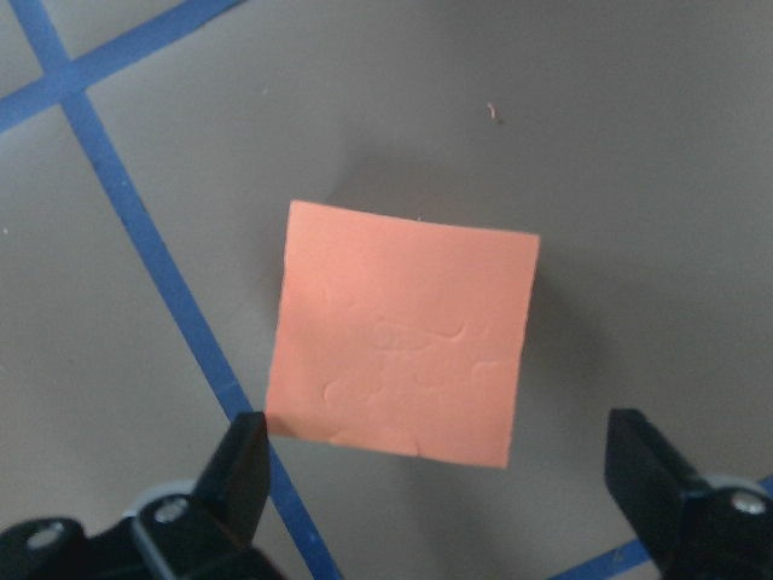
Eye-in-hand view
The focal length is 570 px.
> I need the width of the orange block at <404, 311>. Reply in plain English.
The real-world width of the orange block at <404, 311> is close to 6.0 centimetres.
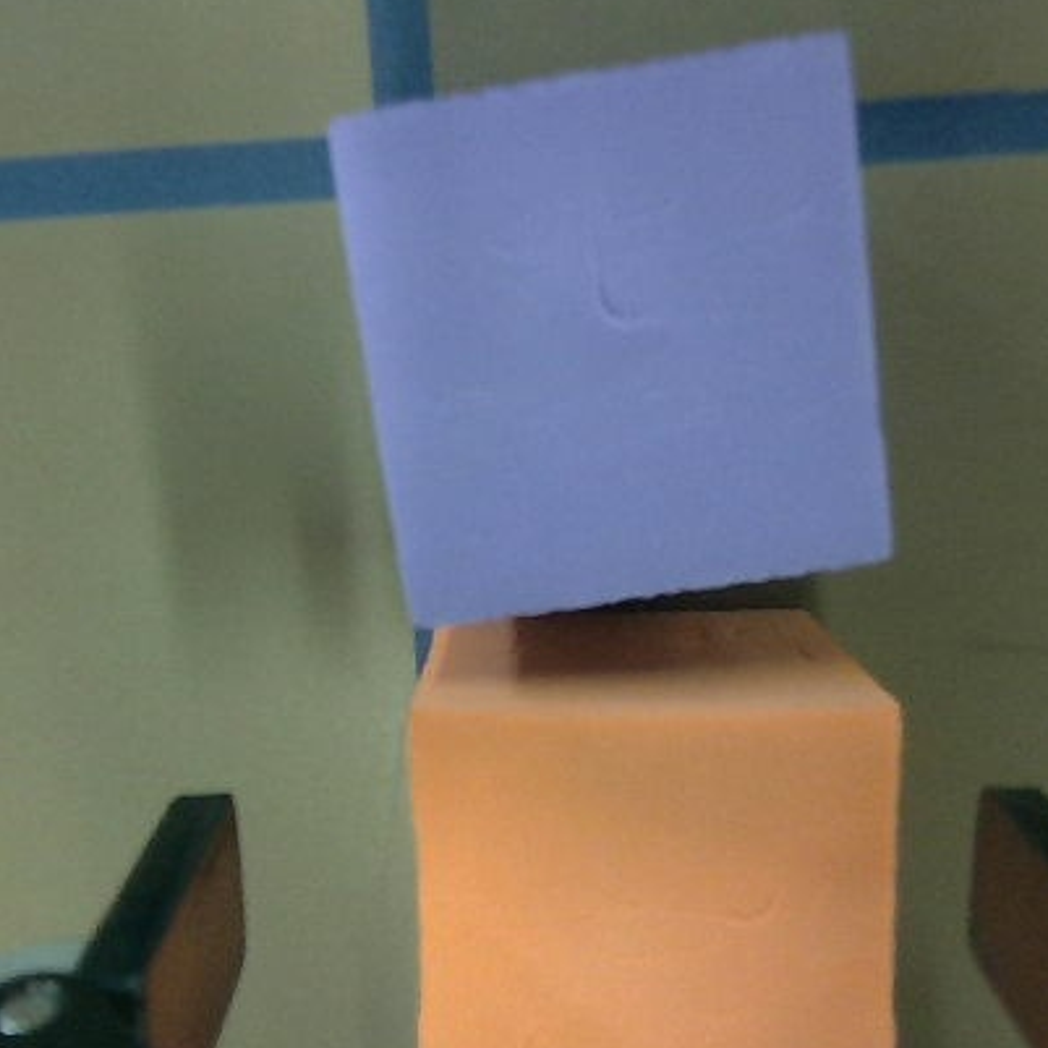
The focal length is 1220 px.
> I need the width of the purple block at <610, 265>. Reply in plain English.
The real-world width of the purple block at <610, 265> is close to 5.7 centimetres.
